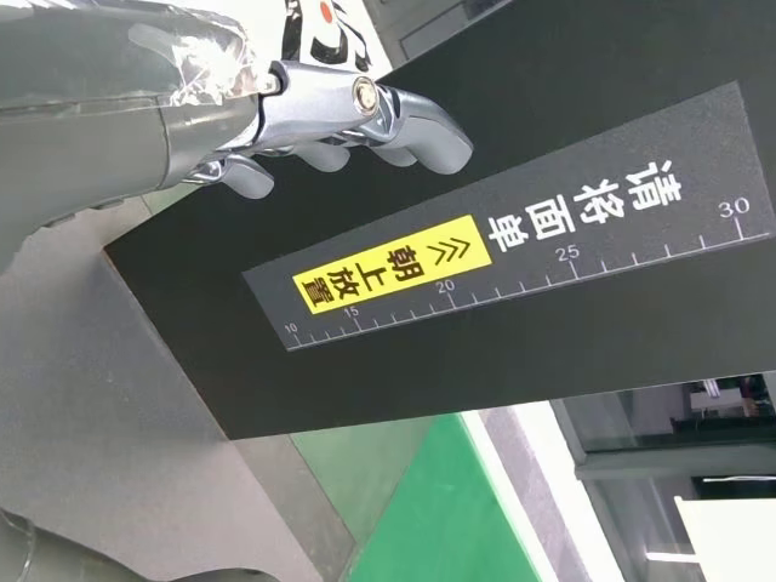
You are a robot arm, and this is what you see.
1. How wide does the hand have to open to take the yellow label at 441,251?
1.9 centimetres
